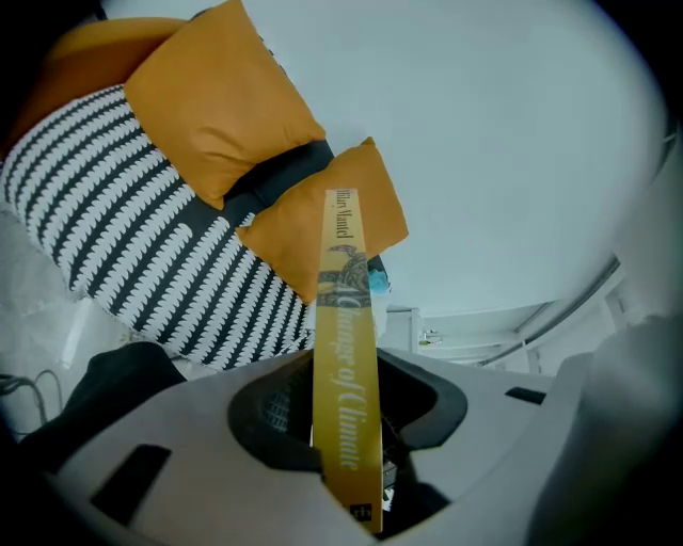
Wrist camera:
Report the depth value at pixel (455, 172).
38.9 centimetres
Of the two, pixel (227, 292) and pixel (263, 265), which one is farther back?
Pixel (263, 265)
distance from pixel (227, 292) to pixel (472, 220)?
82.8 centimetres
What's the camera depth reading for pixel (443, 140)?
32.8 centimetres
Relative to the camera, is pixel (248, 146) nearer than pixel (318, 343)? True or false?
False
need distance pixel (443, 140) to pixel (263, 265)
63.5 centimetres
